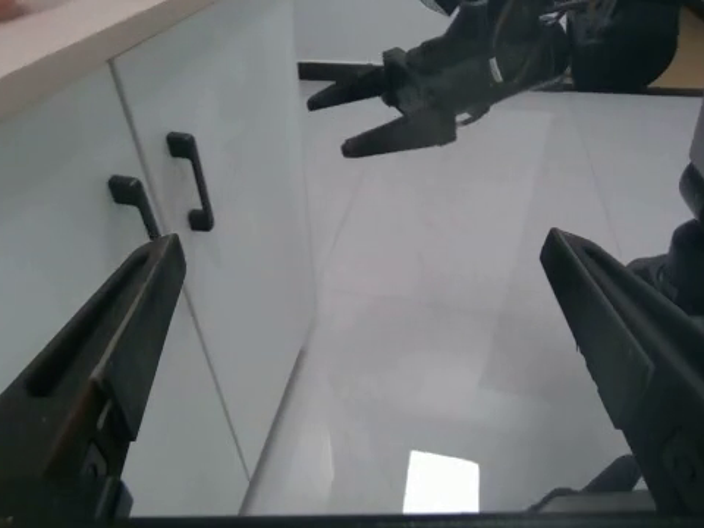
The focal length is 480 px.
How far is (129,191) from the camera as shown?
1.302 ft

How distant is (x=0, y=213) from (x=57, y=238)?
2.08 inches

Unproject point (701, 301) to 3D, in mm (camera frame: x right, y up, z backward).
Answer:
(331, -36, -465)

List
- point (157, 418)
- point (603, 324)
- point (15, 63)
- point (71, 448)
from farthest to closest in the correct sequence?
point (157, 418)
point (15, 63)
point (603, 324)
point (71, 448)

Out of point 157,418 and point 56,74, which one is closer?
point 56,74

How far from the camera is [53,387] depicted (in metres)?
0.08

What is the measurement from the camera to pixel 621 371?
0.09 metres

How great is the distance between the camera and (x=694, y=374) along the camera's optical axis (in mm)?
79

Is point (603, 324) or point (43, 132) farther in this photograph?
point (43, 132)

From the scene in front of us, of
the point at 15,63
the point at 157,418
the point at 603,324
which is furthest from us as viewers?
the point at 157,418

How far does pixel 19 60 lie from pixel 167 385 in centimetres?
35.1

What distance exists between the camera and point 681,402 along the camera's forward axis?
0.257 feet

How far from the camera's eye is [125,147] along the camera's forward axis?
16.30 inches

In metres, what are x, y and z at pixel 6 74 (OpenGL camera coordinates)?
(-0.211, 0.116, -0.282)

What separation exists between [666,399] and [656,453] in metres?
0.01

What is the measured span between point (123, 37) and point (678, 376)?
0.43m

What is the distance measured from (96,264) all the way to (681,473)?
414 millimetres

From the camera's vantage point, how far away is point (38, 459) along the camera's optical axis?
6.4cm

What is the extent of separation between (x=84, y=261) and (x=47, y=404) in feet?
1.15

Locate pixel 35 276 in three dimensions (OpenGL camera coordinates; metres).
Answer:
(-0.226, -0.009, -0.332)

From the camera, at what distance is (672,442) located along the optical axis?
81mm

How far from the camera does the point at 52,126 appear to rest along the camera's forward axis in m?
0.33
